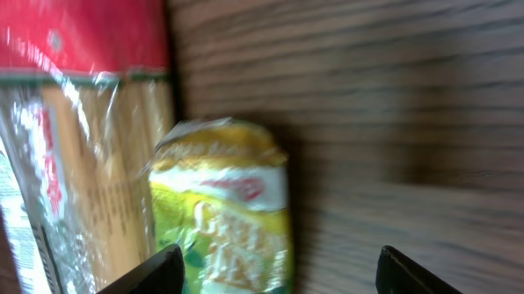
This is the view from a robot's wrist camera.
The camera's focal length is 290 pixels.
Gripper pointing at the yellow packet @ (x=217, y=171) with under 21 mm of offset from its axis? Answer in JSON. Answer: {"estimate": false}
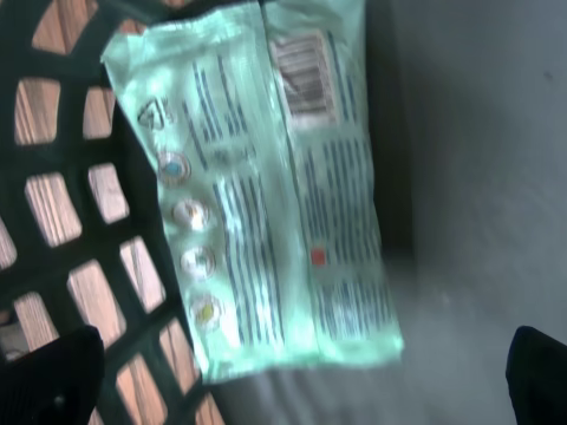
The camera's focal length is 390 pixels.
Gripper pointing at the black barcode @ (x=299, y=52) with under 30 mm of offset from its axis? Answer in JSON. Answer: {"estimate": false}
